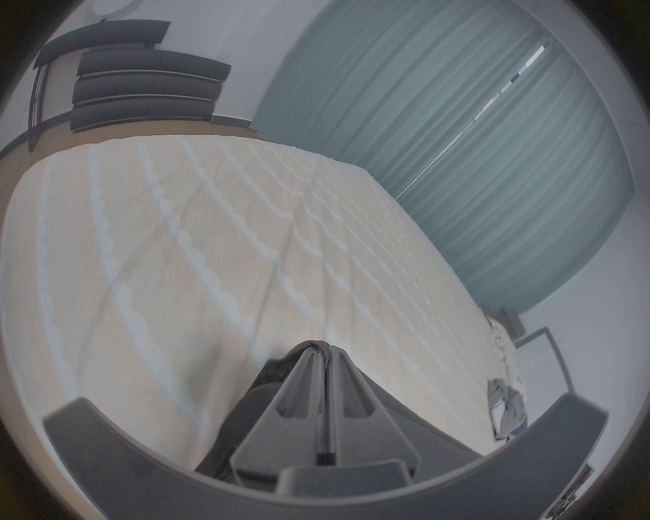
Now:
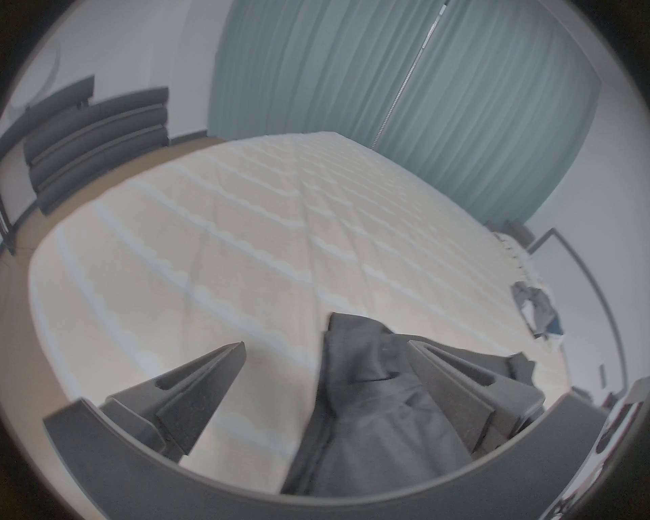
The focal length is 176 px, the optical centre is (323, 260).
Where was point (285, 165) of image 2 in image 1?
[295, 183]
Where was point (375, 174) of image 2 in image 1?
[387, 224]
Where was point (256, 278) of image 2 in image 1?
[187, 303]
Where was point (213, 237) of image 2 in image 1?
[169, 233]
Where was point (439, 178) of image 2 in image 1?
[449, 247]
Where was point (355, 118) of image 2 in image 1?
[388, 164]
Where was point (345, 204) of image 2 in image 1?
[340, 247]
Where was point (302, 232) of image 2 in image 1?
[272, 265]
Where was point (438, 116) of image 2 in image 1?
[467, 187]
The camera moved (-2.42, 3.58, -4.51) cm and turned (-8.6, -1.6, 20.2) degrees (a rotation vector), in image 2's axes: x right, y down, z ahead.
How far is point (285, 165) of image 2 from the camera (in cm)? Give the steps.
Match in image 1: (295, 183)
Lens distortion: too large to triangulate
Depth by eye ≈ 39.0 cm
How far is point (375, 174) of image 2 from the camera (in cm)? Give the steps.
Match in image 1: (387, 224)
Lens distortion: too large to triangulate
Depth by eye ≈ 61.9 cm
